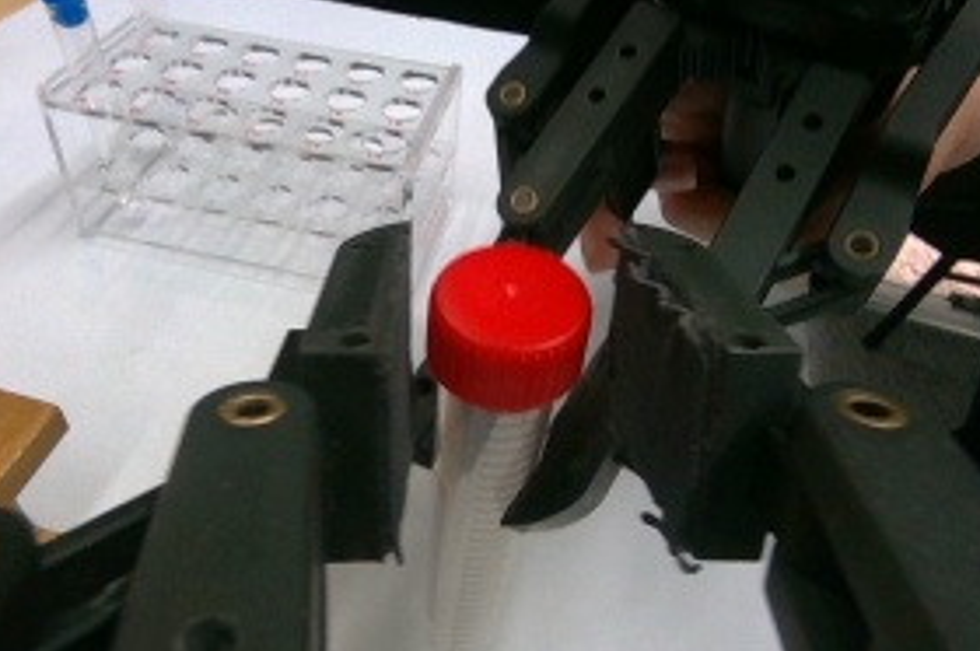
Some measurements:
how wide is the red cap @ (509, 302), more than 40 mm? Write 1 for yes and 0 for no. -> 0
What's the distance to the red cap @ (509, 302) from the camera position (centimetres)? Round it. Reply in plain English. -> The depth of the red cap @ (509, 302) is 10 cm.
